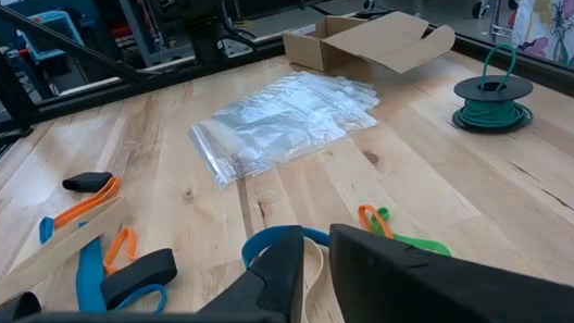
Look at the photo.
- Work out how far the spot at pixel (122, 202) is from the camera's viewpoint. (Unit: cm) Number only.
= 34.7
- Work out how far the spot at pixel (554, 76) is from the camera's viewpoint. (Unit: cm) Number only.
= 38.7
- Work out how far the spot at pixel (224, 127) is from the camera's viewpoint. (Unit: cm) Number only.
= 46.7
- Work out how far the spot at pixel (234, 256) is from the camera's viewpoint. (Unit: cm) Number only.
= 27.5
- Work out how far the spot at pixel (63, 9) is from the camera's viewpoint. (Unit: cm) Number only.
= 206.8
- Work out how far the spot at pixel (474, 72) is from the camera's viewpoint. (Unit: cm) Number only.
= 46.3
